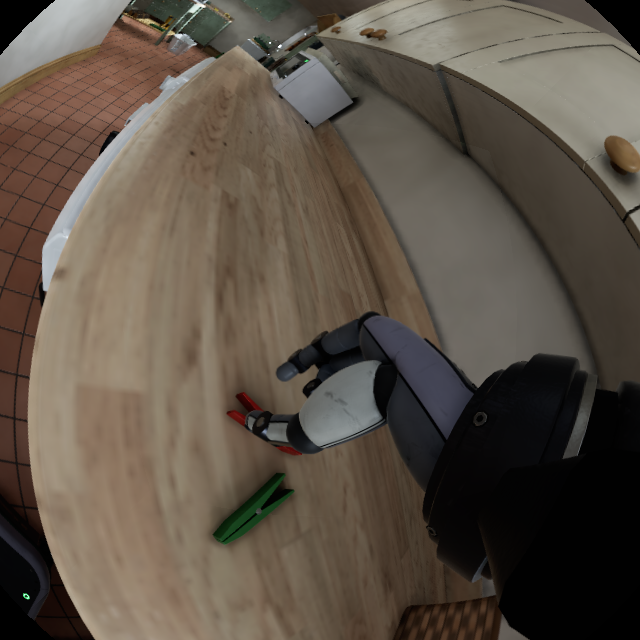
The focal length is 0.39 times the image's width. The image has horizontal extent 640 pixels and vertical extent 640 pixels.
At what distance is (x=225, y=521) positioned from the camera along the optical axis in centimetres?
11.7

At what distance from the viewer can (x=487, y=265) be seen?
49.0 cm

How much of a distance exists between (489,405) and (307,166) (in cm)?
71.0

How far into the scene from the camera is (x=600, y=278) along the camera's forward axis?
0.217 m

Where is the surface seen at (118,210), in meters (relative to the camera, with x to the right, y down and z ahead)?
(-0.155, -0.084, 0.135)

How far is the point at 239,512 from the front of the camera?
12.5 centimetres

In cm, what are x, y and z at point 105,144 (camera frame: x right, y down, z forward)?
(-35.5, -29.0, 22.9)

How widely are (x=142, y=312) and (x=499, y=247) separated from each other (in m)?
0.666

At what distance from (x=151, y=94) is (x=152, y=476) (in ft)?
9.594

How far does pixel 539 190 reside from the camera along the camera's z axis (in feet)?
0.996

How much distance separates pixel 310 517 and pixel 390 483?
0.606ft

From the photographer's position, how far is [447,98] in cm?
38.9

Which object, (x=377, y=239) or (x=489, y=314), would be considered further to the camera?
(x=377, y=239)

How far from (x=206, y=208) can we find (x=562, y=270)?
0.651 meters

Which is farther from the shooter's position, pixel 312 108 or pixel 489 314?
pixel 312 108

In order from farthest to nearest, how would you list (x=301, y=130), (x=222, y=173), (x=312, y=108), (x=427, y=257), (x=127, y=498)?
(x=312, y=108), (x=301, y=130), (x=427, y=257), (x=222, y=173), (x=127, y=498)

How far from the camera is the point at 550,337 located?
373mm

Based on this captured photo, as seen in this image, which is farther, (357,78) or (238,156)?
(357,78)

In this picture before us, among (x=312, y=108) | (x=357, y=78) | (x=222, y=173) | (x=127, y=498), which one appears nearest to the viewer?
(x=127, y=498)

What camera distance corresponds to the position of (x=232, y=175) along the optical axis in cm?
28.3

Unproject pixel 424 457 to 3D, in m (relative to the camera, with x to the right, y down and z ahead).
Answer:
(0.027, 0.036, 0.055)

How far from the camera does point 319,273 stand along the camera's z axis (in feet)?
1.237

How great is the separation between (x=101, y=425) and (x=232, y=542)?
0.111 m
